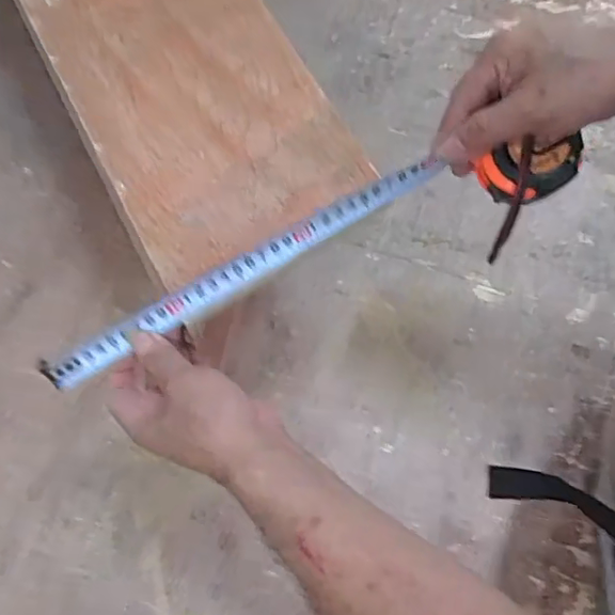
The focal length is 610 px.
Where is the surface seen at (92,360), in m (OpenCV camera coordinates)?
(-0.149, 0.037, 0.420)

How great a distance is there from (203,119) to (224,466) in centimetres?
26.8

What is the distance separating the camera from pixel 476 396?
0.58 meters

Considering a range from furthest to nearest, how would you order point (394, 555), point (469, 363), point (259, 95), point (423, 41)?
point (423, 41), point (469, 363), point (259, 95), point (394, 555)

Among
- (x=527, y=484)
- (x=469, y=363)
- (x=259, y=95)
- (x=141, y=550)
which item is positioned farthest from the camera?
(x=469, y=363)

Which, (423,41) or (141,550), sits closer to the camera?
(141,550)

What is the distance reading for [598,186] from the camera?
682mm

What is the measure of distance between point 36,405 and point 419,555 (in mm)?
404

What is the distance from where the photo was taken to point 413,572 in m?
0.31

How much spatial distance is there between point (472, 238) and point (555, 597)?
34.8 cm

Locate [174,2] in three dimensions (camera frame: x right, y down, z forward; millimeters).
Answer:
(-113, -258, 514)

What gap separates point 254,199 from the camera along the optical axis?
44.2 cm

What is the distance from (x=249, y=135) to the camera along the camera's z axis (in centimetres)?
46.4

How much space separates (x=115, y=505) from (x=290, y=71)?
395 mm

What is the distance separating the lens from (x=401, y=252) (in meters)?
0.65

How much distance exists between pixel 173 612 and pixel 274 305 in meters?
0.29

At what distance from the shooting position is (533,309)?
616mm

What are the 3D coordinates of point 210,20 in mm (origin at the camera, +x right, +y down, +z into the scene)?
(-80, -236, 501)

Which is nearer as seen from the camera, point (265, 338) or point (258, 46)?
point (258, 46)

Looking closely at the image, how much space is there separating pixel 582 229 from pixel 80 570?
0.59 meters

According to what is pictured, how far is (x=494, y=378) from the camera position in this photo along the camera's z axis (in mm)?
587

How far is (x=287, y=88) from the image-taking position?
0.47 metres
